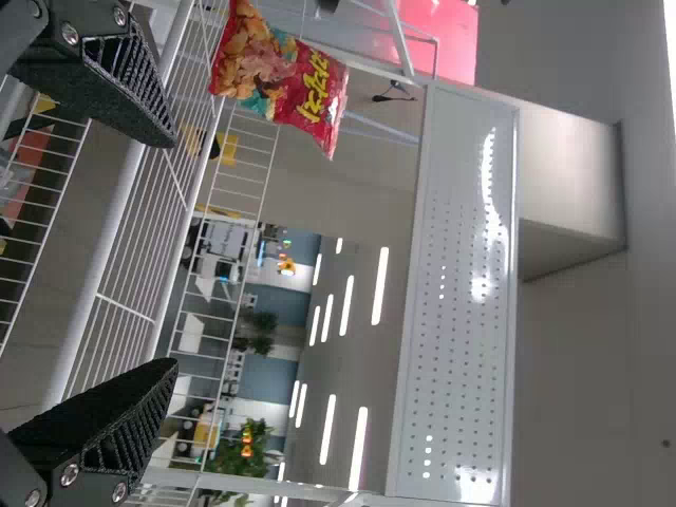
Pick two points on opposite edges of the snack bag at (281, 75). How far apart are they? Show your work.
True span ≈ 21.3 cm
Edge pixels: (221, 41), (343, 110)
Apparent span = √((343 - 221)² + (110 - 41)²) = 140 px
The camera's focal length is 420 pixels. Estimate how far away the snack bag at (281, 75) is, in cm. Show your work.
Distance from the camera = focal length · true span / apparent span = 420 · 21.3 / 140 = 63.9 cm
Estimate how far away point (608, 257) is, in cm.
207.9
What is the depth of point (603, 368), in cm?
196.7
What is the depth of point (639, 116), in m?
2.091
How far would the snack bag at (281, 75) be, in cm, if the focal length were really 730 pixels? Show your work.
Distance from the camera = focal length · true span / apparent span = 730 · 21.3 / 140 = 111.1 cm
